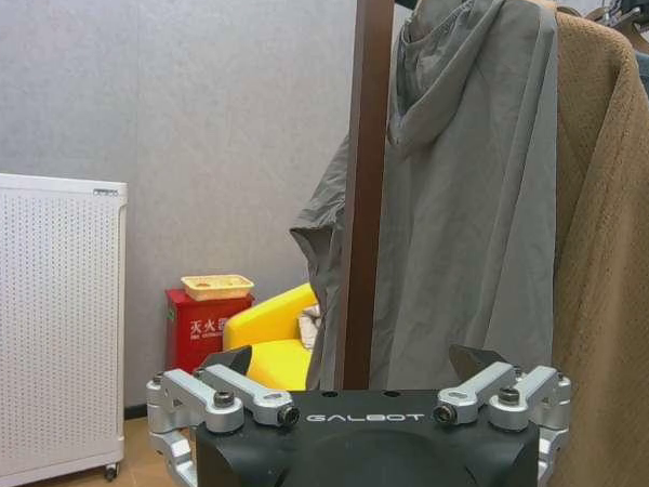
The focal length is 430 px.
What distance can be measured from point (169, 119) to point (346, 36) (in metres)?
1.06

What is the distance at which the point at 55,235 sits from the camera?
139.0 centimetres

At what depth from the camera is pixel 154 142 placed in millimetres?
1893

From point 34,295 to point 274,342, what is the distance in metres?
0.91

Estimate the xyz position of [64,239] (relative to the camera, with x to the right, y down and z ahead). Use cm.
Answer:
(-85.6, -1.2, 140.4)

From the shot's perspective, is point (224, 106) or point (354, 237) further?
point (224, 106)

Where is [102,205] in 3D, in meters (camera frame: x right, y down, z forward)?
(-0.749, -0.129, 1.443)

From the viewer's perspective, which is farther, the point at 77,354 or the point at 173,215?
the point at 173,215

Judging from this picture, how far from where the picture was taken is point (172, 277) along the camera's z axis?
2016 mm

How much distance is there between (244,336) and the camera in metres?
1.84

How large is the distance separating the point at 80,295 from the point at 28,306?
150 millimetres

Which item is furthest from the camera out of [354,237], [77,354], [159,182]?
[159,182]

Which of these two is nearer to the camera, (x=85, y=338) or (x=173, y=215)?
(x=85, y=338)

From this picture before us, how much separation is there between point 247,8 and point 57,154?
107.9 centimetres

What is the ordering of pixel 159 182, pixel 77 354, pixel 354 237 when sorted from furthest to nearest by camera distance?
1. pixel 159 182
2. pixel 77 354
3. pixel 354 237

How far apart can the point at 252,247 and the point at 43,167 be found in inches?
37.68

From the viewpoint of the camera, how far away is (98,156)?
5.864 feet

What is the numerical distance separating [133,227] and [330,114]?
1167 millimetres

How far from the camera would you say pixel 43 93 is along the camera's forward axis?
166.2 cm

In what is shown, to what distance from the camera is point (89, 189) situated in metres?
1.41

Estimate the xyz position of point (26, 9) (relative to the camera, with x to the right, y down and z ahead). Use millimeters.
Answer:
(-1101, -866, 1604)

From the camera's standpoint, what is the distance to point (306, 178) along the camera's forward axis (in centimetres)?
230.4

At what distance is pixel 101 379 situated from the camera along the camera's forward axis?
152.4 cm
